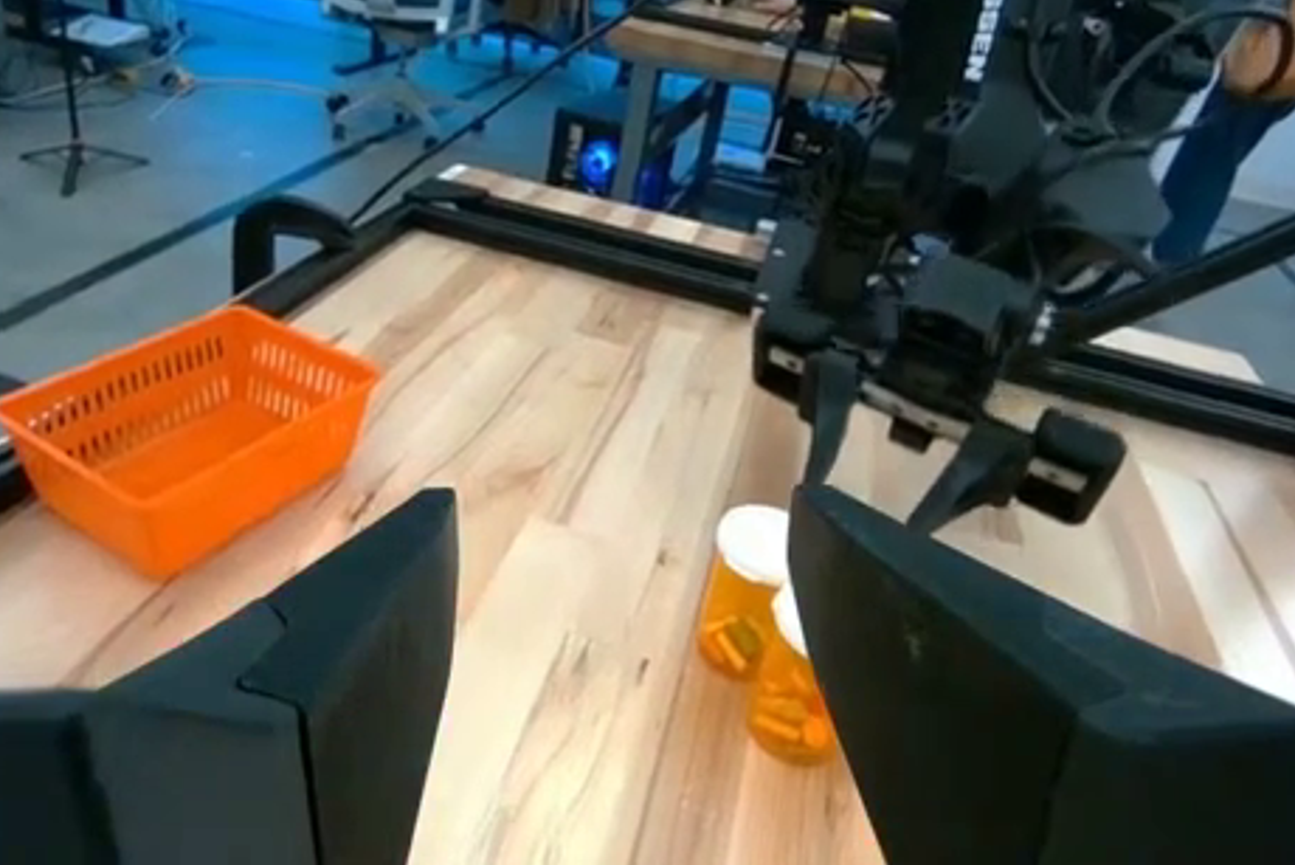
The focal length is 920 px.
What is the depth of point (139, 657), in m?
0.364
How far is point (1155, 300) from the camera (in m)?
0.630
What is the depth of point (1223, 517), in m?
0.566
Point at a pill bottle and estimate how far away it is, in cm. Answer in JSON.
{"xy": [747, 581], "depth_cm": 37.5}
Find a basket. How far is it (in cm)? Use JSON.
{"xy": [178, 435], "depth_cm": 49.2}
